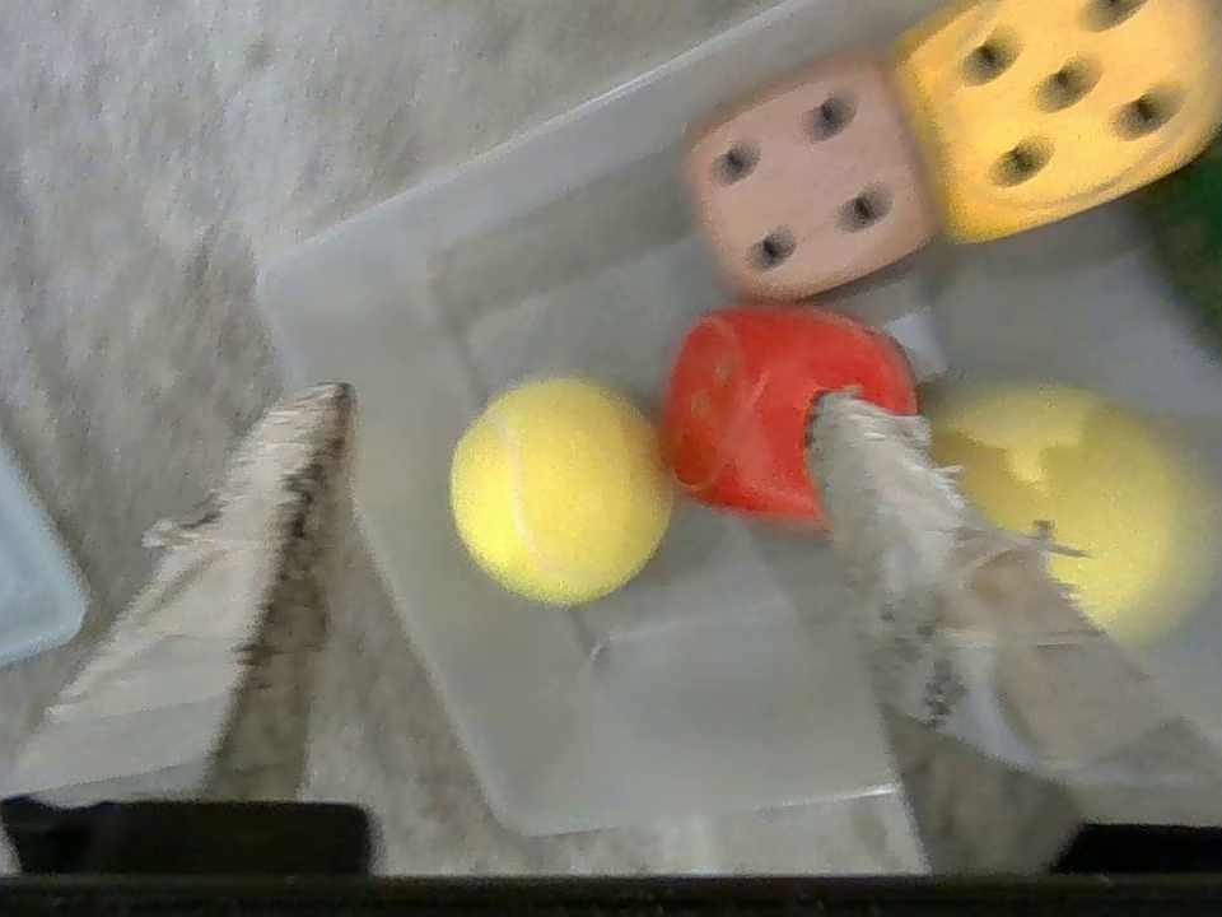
Is the balls's width bigger than 0.09 m? Return a boolean.
Answer: false
distance from camera to the red die?
Answer: roughly 0.209 m
